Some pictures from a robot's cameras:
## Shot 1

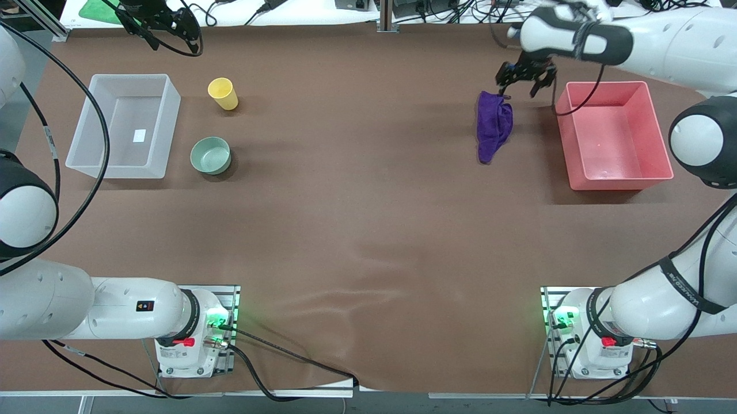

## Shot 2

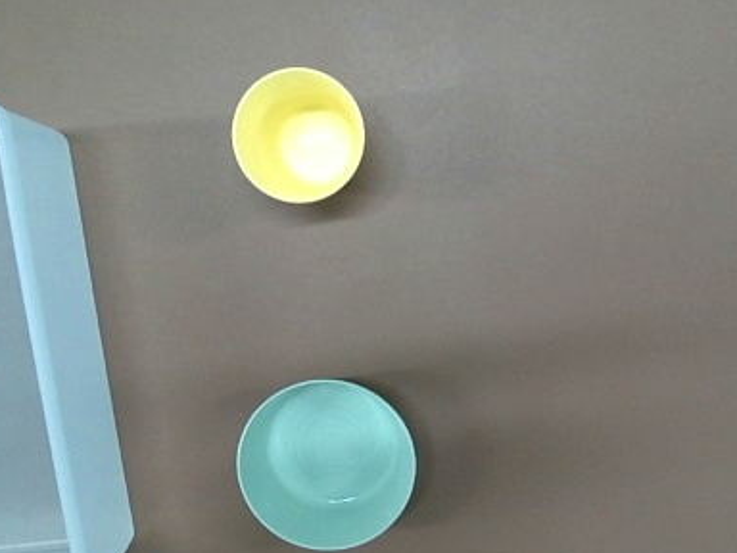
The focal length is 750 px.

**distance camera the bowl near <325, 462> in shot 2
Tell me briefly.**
0.53 meters.

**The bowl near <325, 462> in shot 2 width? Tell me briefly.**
I'd put it at 0.12 meters.

